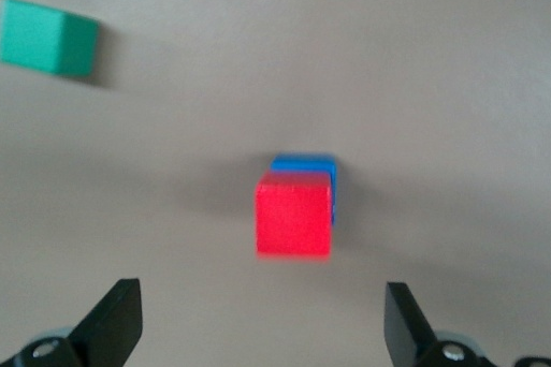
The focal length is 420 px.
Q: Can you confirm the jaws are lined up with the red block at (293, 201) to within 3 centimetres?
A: yes
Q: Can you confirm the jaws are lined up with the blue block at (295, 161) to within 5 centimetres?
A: yes
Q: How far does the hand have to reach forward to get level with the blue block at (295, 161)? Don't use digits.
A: seventeen centimetres
